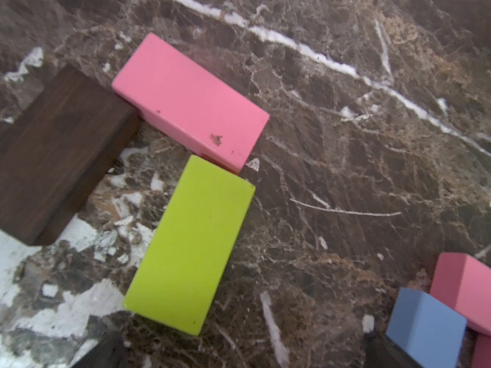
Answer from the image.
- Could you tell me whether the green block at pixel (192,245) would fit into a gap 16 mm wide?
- no
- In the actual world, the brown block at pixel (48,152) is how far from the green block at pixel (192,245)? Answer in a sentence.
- Between the brown block at pixel (48,152) and the green block at pixel (192,245), the distance is 60 mm.
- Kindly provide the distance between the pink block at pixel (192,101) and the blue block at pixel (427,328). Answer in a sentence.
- The pink block at pixel (192,101) and the blue block at pixel (427,328) sit about 144 mm from each other.
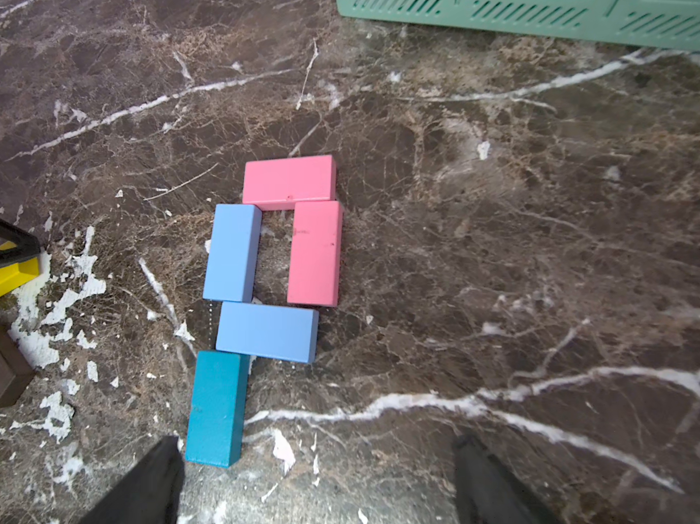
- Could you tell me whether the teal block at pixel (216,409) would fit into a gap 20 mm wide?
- no
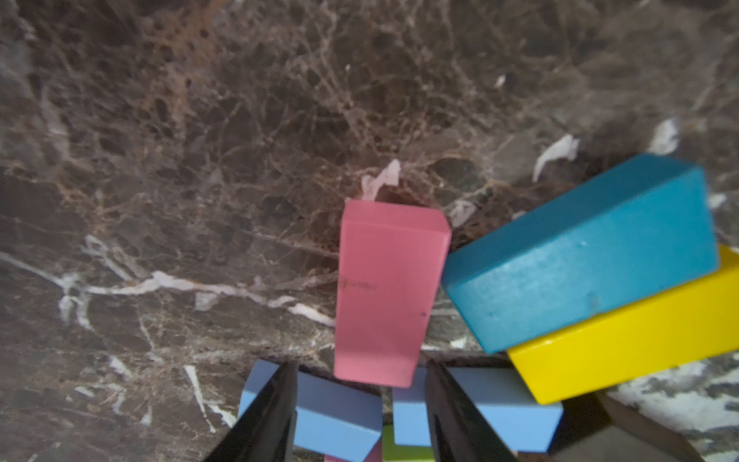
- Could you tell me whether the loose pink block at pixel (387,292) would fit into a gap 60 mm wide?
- yes
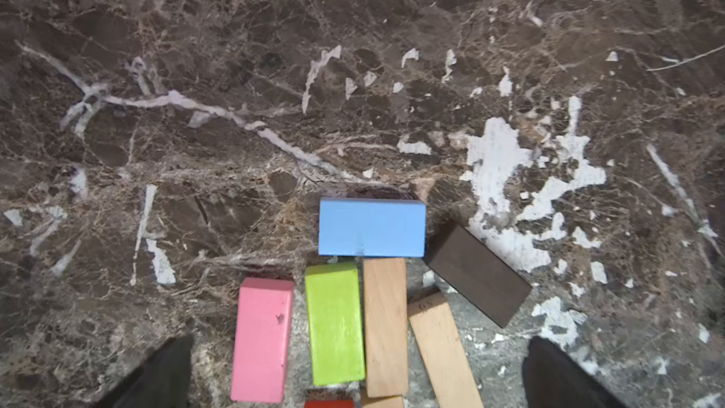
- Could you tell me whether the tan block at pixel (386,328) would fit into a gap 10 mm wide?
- no
